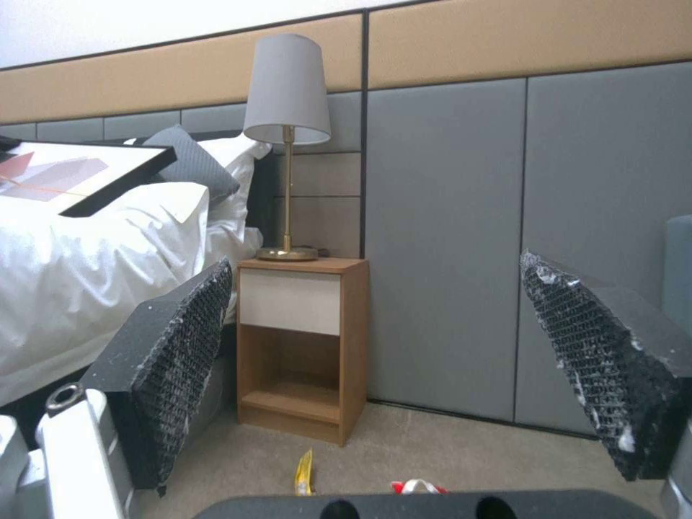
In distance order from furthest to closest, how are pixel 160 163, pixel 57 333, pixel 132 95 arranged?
pixel 132 95 > pixel 160 163 > pixel 57 333

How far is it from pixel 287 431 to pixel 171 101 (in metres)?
1.307

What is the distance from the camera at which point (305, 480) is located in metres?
0.934

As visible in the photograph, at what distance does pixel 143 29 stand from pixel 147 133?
16.05 inches

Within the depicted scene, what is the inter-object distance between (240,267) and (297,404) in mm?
404

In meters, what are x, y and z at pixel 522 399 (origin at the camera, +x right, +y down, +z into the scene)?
(0.627, 0.373, 1.250)

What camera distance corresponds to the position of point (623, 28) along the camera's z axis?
112.6 cm

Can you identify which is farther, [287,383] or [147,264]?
[287,383]

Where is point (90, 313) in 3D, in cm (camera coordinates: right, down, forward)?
(-51.4, 7.9, 69.8)

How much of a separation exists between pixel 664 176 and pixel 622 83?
255 mm

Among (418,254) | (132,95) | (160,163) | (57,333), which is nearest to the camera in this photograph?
(57,333)

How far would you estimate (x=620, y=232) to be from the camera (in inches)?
44.59

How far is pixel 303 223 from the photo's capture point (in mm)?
1450

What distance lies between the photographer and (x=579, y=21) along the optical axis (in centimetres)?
115.8

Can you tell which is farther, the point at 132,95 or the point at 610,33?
the point at 132,95

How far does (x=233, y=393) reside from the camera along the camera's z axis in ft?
4.265

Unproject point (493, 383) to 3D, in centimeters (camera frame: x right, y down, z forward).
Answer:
(53.1, 33.7, 127.6)

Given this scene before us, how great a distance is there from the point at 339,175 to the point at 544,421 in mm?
1008

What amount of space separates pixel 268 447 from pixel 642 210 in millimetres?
1319

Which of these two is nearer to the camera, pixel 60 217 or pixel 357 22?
pixel 60 217

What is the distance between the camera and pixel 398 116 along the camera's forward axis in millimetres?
1320

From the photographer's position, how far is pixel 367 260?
1.353 meters

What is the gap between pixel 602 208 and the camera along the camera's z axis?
114.3 centimetres
